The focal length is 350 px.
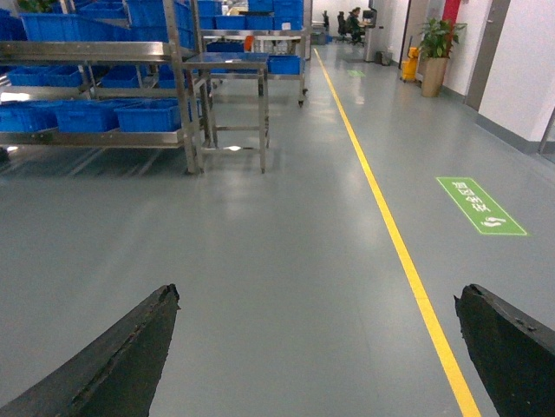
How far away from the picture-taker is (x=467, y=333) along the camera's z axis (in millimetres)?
97

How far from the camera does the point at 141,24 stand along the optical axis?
243.1 cm

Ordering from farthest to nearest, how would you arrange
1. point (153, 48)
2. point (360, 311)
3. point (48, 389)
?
point (153, 48) → point (360, 311) → point (48, 389)

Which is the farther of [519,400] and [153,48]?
[153,48]

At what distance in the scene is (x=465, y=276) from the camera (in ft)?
5.314

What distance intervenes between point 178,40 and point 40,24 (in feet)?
2.585

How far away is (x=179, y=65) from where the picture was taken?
86.89 inches

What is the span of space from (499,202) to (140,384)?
8.603 feet

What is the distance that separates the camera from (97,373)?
2.56 inches

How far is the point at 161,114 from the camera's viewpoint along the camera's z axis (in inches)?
89.31

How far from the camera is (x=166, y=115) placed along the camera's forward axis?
2.273 meters

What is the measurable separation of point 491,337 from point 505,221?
233.6 centimetres

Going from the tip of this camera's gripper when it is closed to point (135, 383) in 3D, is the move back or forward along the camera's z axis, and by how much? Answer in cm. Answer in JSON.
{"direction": "back", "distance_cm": 2.5}

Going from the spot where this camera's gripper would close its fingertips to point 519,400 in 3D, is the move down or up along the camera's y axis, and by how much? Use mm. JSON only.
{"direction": "down", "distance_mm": 20}

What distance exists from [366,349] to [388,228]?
0.873 meters

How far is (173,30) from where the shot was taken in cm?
210.1

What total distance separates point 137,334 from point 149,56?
233.1 centimetres

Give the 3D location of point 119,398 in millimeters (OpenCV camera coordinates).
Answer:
(-33, 37, 71)

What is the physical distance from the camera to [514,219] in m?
2.074

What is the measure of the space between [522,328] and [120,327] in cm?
9.4

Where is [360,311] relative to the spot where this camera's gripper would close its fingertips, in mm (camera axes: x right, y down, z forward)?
(307, 371, 1325)

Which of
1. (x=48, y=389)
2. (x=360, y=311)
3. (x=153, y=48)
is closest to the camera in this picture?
(x=48, y=389)

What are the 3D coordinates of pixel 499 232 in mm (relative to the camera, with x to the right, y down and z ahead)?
(1223, 97, 1955)

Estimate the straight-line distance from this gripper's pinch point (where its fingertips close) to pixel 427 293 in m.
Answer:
1.584

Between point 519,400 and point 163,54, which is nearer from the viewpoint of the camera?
point 519,400

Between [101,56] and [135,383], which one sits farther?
[101,56]

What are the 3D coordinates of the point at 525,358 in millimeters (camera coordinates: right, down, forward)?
(54, 32, 77)
